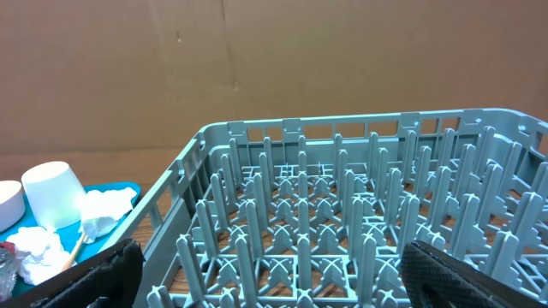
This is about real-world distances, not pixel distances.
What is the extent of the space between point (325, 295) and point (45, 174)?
41.2 cm

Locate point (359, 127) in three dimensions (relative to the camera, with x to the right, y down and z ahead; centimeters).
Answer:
(18.7, -5.5, 59.4)

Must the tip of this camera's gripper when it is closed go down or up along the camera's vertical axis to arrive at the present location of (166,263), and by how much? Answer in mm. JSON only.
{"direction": "down", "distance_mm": 84}

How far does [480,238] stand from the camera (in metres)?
0.300

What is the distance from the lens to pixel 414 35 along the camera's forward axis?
51.1 centimetres

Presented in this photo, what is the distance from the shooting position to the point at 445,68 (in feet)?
1.743

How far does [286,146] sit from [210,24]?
288 mm

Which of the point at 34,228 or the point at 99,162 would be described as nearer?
the point at 34,228

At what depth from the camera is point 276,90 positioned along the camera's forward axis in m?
0.582

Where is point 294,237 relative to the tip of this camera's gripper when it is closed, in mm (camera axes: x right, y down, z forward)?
(29, 70, 248)

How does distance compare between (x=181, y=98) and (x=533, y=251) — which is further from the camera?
(x=181, y=98)

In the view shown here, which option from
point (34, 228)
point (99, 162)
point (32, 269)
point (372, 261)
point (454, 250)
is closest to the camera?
point (372, 261)

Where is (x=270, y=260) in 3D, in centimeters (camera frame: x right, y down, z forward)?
(-0.2, 12.2, 31.3)

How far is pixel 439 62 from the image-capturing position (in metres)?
0.528

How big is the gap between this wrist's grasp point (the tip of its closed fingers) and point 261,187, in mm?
254

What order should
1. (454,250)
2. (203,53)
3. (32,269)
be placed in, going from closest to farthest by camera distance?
(454,250)
(32,269)
(203,53)

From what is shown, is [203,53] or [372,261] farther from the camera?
[203,53]

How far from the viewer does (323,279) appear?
0.276 m

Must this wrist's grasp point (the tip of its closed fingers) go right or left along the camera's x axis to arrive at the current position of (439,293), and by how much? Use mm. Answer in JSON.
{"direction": "right", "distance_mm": 46}

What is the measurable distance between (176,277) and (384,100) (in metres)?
0.493

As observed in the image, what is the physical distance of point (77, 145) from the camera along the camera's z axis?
0.694m

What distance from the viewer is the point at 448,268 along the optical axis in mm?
71

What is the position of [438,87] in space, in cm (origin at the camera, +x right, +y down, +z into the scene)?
(33.2, -12.9, 54.8)

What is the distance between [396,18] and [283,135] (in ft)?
0.991

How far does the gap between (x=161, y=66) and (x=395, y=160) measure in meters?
0.494

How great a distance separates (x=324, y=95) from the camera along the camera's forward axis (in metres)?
0.577

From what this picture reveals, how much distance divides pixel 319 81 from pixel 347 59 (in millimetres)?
67
